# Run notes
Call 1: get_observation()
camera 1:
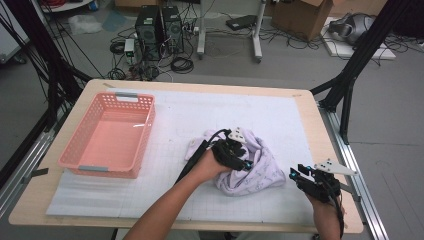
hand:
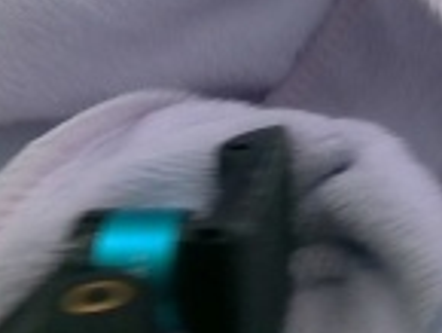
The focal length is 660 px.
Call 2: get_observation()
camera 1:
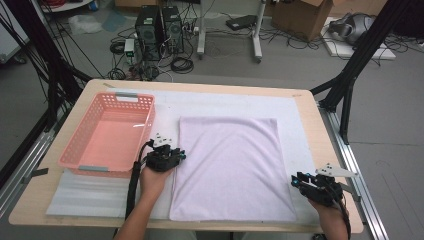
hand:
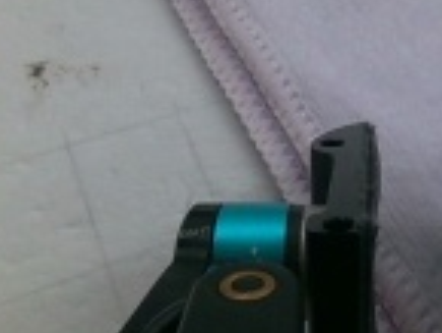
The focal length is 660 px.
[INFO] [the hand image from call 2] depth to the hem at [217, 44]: 136 mm
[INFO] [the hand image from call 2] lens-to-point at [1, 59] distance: 133 mm
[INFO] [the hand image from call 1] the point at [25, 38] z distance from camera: 123 mm
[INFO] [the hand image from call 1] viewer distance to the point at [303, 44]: 140 mm
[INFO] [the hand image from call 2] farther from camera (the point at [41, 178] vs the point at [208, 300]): the point at [41, 178]
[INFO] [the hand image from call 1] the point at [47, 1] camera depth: 120 mm
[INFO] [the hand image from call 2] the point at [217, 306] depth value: 68 mm
